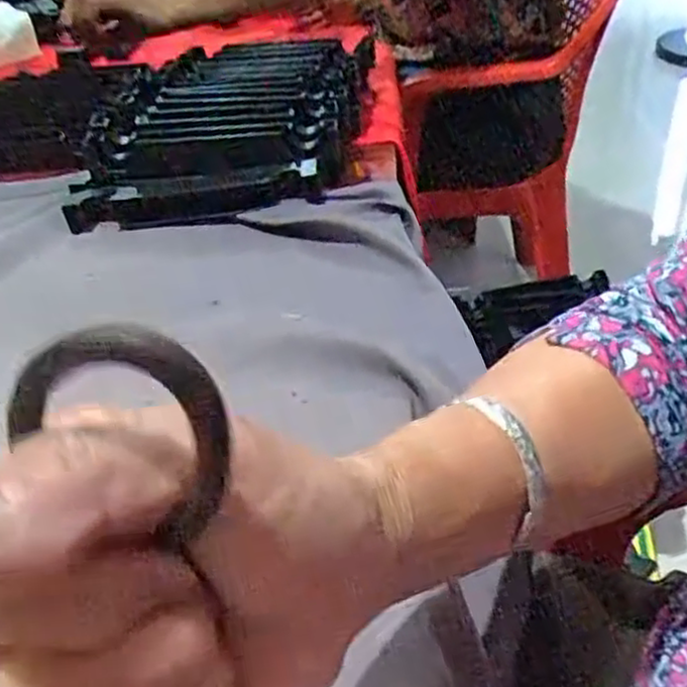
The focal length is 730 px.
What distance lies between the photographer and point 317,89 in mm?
624

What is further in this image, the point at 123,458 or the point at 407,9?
the point at 407,9

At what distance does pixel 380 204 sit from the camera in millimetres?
560

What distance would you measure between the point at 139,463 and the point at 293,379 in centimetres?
27.2

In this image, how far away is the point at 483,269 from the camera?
135.8 cm

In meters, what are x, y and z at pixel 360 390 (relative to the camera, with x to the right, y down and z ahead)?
(0.009, 0.025, 0.393)

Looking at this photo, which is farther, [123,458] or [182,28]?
[182,28]

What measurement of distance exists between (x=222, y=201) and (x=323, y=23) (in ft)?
2.119

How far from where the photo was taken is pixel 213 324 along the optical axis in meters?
0.452

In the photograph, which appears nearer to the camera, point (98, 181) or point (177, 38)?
point (98, 181)

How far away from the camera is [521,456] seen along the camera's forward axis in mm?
235

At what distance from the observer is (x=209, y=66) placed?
0.730m

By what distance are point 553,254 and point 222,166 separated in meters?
0.976

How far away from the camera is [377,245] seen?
1.693ft

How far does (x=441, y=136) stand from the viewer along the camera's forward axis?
0.949 meters

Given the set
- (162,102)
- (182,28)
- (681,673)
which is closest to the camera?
(681,673)

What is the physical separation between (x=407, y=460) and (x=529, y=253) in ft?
4.047

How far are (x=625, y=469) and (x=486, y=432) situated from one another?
0.076 meters

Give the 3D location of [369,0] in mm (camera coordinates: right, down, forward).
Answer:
(41, -541, 1155)

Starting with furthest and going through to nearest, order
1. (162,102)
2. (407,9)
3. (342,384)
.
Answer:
(407,9) > (162,102) > (342,384)

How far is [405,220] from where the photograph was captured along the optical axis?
552mm

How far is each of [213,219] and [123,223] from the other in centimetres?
7.0

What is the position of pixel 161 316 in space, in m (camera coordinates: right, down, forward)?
(-0.117, -0.018, 0.474)
